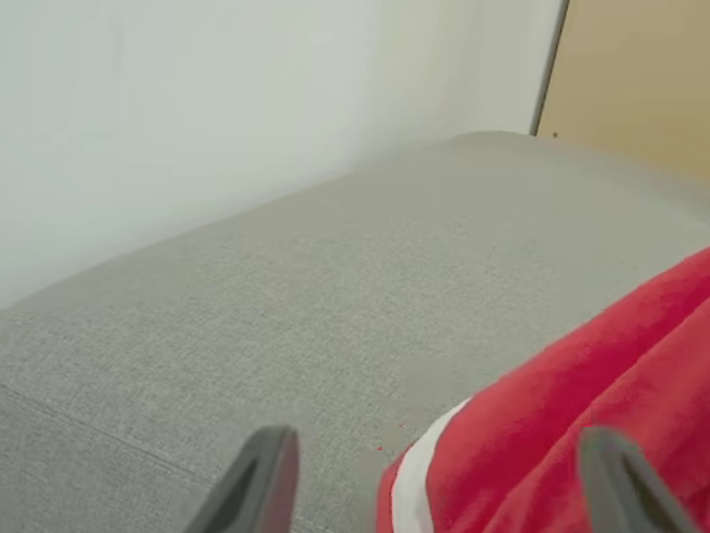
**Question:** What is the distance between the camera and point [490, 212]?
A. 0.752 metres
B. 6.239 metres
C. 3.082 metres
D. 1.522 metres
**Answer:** A

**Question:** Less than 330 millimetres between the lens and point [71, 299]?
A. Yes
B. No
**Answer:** B

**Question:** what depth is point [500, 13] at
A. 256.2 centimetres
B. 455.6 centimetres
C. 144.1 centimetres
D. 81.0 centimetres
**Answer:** C

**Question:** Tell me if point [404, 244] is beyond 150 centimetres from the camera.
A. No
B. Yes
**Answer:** A

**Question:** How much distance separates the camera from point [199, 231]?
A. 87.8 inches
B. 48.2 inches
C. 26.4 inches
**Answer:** C

